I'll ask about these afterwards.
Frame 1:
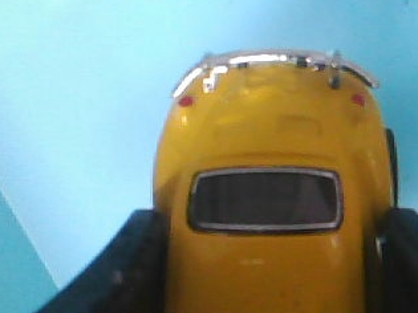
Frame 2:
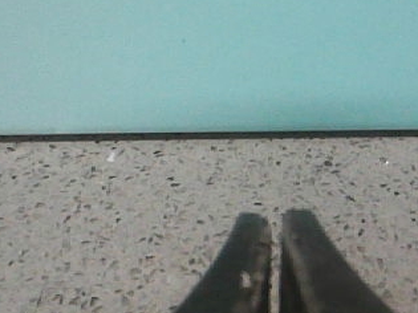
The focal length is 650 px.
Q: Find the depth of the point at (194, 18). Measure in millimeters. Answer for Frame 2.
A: 183
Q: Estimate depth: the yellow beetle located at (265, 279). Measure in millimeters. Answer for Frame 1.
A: 103
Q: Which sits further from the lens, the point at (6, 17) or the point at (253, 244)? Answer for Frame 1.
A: point at (6, 17)
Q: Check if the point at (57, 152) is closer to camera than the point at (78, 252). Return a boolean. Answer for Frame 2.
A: False
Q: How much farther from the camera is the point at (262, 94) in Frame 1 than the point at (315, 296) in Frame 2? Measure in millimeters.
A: 33
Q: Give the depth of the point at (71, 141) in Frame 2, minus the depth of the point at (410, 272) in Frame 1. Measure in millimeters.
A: 130
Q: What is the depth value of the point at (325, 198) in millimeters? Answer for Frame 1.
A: 106
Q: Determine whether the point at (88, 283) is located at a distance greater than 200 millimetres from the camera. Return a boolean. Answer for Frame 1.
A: False
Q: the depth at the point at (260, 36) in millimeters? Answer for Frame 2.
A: 186
